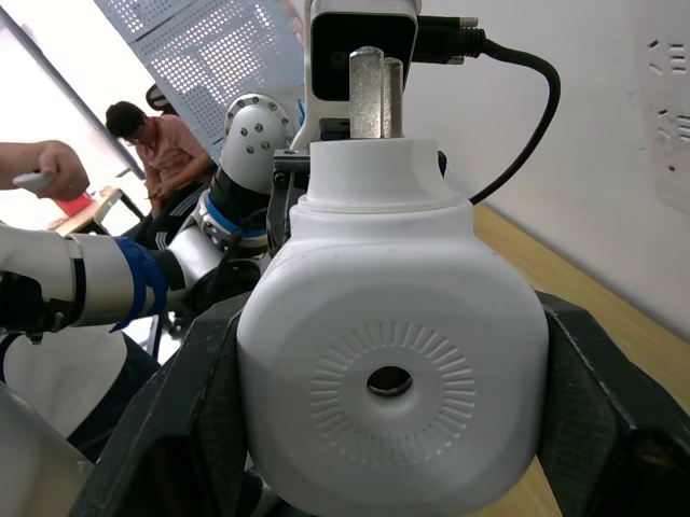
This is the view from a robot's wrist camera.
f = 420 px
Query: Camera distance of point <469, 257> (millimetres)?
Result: 72mm
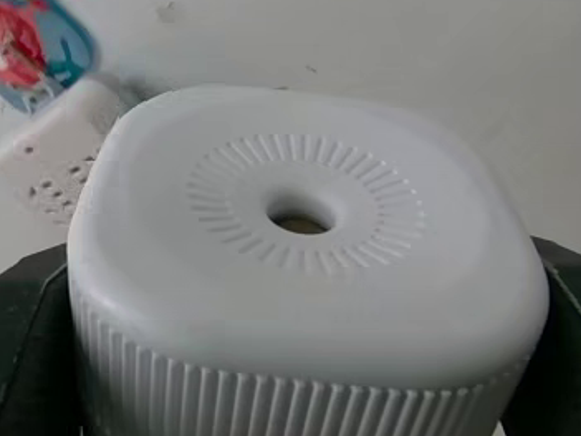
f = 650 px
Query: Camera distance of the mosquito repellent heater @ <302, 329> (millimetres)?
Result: 65mm
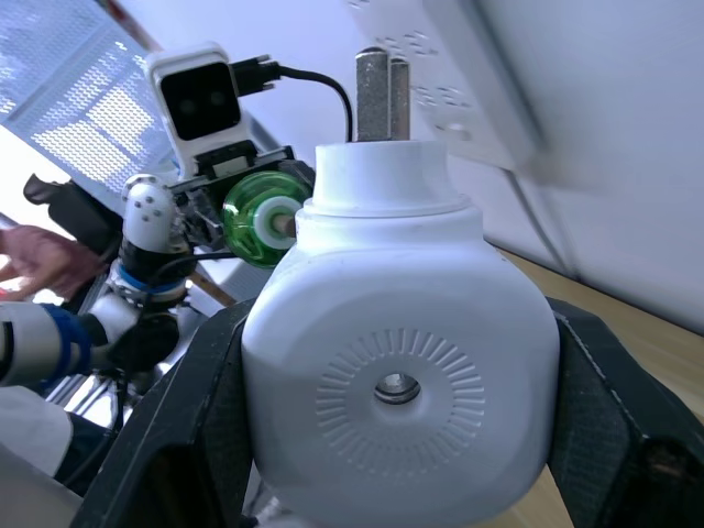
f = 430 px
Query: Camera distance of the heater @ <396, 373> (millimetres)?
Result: 76mm
